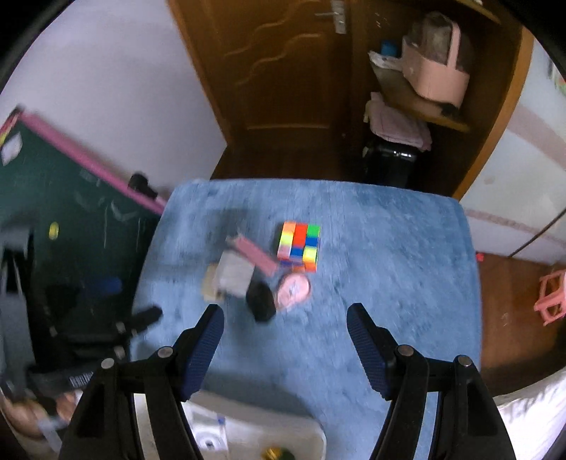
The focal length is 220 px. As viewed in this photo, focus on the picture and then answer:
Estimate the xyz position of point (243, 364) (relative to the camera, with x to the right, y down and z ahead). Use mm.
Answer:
(-64, 171, 290)

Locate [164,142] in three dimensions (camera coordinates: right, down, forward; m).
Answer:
(-0.569, -0.503, 0.817)

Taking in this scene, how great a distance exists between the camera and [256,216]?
0.39 meters

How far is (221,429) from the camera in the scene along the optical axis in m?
0.23

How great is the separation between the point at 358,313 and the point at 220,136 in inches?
58.05

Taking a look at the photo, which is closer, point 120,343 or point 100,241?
point 120,343

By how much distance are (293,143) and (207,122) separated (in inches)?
22.17

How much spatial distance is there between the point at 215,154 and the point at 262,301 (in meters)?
1.26

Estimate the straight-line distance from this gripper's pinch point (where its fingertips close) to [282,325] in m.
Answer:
0.19

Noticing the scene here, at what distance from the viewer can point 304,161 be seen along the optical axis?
1270 mm

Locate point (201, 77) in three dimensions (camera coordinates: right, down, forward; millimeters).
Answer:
(-474, -958, 865)

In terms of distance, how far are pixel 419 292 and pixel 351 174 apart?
1031 millimetres

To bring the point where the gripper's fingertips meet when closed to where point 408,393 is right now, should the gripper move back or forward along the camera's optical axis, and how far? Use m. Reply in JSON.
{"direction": "back", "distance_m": 0.079}

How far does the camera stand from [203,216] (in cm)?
41.0

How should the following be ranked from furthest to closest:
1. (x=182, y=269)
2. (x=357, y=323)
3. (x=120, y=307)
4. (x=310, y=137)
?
(x=310, y=137), (x=120, y=307), (x=182, y=269), (x=357, y=323)

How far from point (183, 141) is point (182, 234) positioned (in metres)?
0.83

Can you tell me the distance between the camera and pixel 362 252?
1.092ft

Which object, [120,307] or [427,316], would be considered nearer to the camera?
[427,316]

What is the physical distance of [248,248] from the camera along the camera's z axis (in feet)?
1.13

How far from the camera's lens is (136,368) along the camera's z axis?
6.2 cm

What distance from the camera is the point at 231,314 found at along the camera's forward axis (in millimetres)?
324

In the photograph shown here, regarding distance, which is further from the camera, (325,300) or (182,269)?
(182,269)

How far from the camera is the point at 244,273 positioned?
323 mm

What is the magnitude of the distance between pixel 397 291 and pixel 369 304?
4.9cm

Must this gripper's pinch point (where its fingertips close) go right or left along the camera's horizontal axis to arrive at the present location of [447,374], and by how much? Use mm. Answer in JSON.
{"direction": "right", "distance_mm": 60}

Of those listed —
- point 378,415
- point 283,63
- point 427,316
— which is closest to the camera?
point 378,415

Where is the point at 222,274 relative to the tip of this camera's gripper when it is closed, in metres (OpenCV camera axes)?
(-0.091, -0.002, 0.169)
